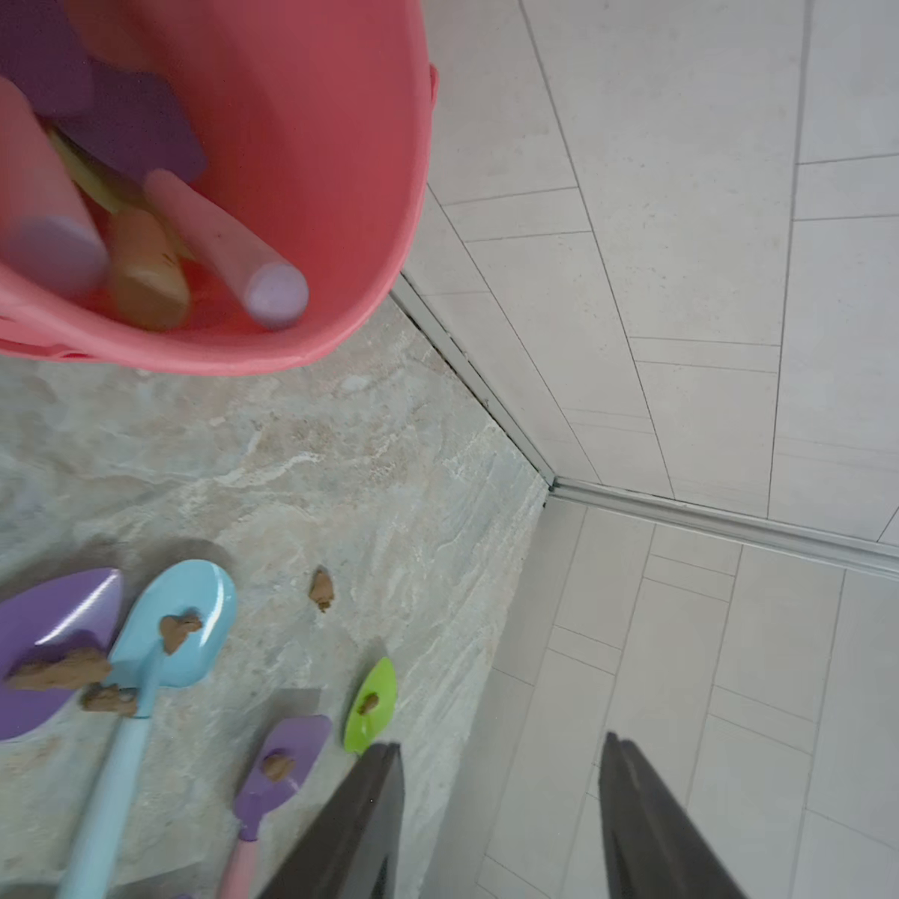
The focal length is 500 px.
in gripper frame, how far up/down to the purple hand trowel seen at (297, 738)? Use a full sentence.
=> In the gripper frame, the vertical correction needed to align with the purple hand trowel seen at (297, 738) is 12.0 in down.
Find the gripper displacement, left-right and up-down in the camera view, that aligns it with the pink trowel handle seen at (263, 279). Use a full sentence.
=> To point right at the pink trowel handle seen at (263, 279), I need to shift 3.5 in to the left and 2.5 in up.
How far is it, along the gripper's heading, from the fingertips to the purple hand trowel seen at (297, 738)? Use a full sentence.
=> Projected onto the approach axis, the distance from the fingertips to the purple hand trowel seen at (297, 738) comes to 9.2 in.
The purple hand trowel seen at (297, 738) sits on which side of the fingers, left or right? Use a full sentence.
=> The side of the gripper that the purple hand trowel seen at (297, 738) is on is the left.
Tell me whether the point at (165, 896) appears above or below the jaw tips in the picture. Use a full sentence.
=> The point at (165, 896) appears below the jaw tips in the picture.
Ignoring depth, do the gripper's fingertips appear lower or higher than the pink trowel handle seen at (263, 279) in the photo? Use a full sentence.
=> In the photo, the gripper's fingertips appear lower than the pink trowel handle seen at (263, 279).
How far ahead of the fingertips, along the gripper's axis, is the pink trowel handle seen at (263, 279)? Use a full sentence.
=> The along-axis distance from the fingertips to the pink trowel handle seen at (263, 279) works out to 5.2 in.
